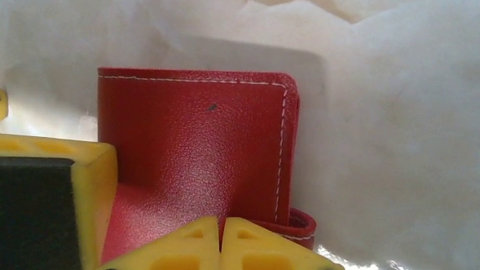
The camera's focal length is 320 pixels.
Query: The gripper should point straight at the red card holder located at (202, 139). How far must it move in each in-plane direction? Use m. Answer in a sentence.
Result: In the wrist camera view, aligning the jaws with the red card holder located at (202, 139) takes a move of 0.006 m left and 0.022 m up.
Query: distance camera the red card holder located at (202, 139)
Use m. Answer in a sentence.
Result: The z-distance from the camera to the red card holder located at (202, 139) is 0.100 m.
